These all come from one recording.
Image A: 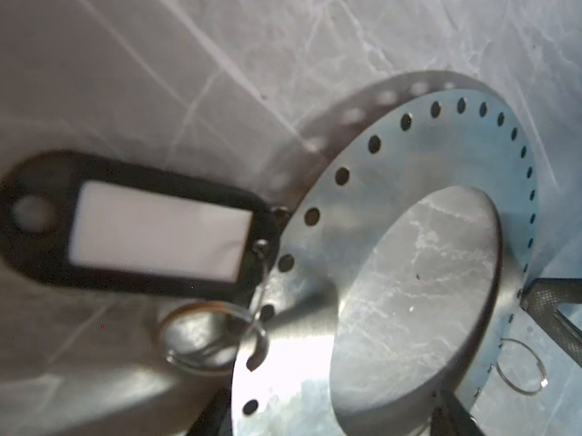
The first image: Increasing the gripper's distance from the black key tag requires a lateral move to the right.
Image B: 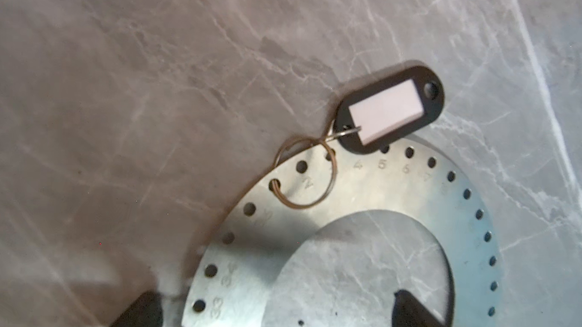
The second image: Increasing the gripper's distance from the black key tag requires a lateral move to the left.
